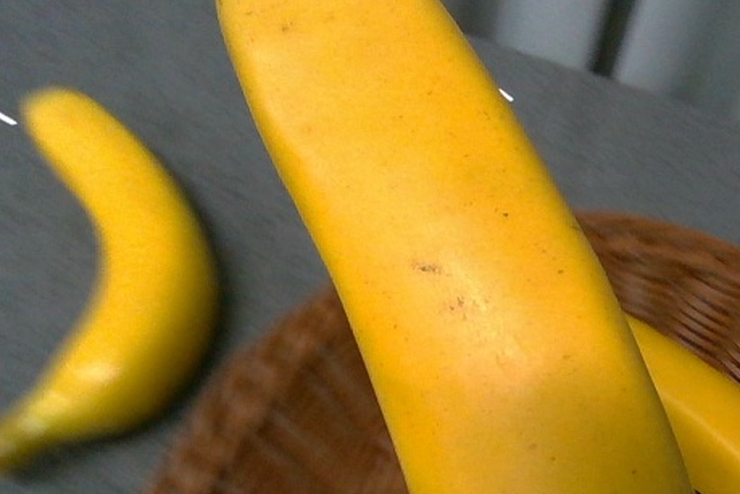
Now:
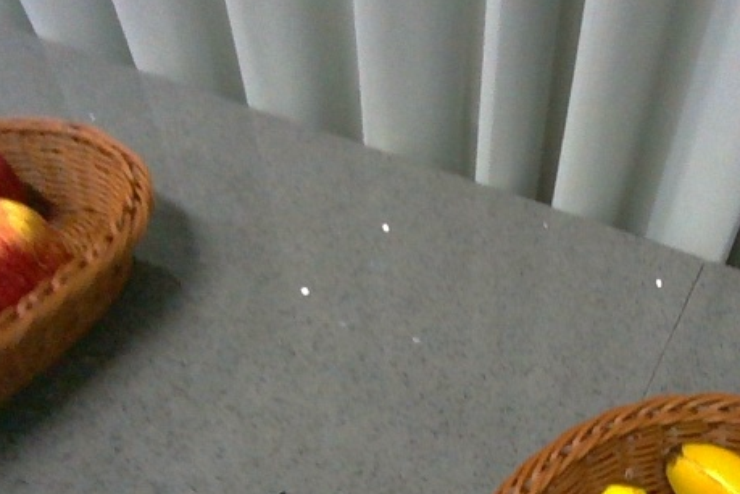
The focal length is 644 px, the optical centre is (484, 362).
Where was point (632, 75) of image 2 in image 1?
out of view
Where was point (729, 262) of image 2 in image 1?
[594, 69]
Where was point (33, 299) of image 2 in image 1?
out of view
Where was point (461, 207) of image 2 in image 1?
hidden
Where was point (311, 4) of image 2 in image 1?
out of view
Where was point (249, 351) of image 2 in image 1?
out of view
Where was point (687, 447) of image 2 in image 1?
hidden
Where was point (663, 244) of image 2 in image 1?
[513, 48]
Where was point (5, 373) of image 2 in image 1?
out of view
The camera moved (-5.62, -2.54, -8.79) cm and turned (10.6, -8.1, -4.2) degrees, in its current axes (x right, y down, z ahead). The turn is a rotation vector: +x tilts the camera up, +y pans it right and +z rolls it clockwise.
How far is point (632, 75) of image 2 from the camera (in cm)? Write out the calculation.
Match in image 1: out of view, so can't triangulate
Estimated depth: about 46.7 cm
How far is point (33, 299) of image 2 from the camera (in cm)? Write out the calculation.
Match in image 1: out of view, so can't triangulate
Estimated depth: about 34.5 cm
